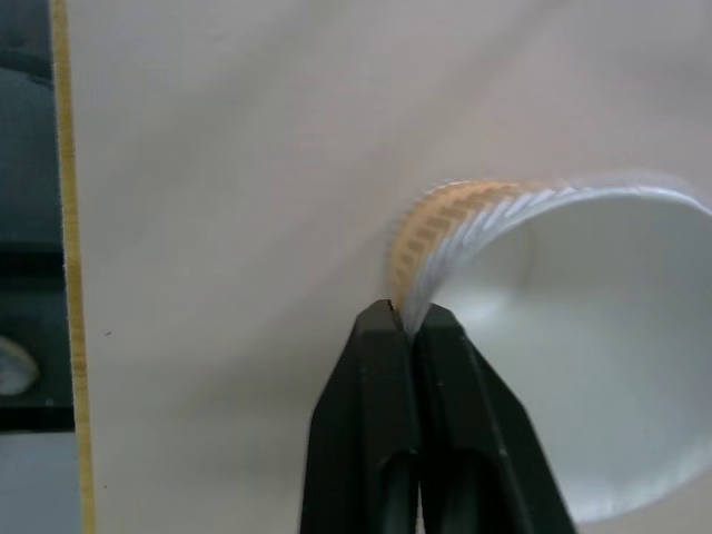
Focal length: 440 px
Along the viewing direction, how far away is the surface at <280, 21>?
approximately 13.5 centimeters
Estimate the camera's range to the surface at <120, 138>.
approximately 13.5 centimeters
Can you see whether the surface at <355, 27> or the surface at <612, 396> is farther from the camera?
the surface at <355, 27>
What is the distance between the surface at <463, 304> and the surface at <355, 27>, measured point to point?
approximately 9.6 centimeters
